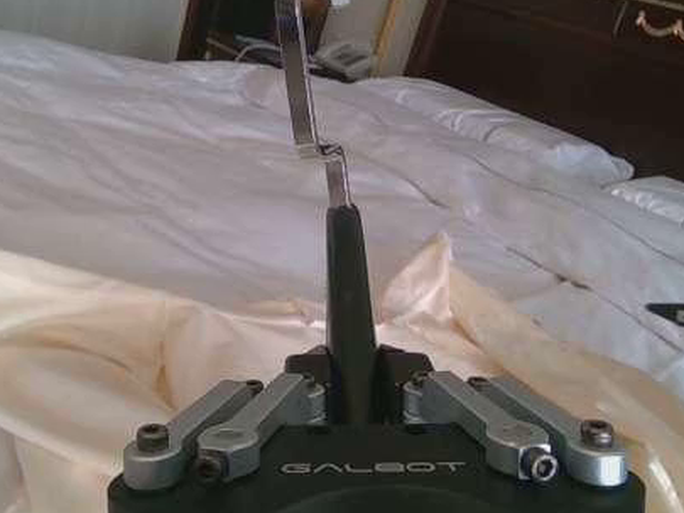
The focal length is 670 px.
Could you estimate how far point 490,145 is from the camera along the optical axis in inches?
58.17

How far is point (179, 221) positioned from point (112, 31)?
3217mm

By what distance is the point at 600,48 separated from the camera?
201.1 cm

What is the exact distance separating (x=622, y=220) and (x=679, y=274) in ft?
0.589

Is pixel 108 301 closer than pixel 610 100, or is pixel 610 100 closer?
pixel 108 301

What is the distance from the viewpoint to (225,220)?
803mm

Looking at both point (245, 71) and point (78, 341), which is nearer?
point (78, 341)

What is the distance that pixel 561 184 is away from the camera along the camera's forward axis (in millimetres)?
1271

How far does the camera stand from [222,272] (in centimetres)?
68.1

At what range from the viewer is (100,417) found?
15.29 inches

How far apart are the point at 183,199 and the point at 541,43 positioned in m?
1.697

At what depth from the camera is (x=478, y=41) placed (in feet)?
7.583

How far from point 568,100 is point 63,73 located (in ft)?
4.964

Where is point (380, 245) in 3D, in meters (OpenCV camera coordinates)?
(0.051, -0.015, 0.885)

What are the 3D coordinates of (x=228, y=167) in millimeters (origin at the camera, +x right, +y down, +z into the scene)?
(-173, -136, 1009)

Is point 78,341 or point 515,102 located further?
point 515,102

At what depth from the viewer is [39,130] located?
2.916 feet
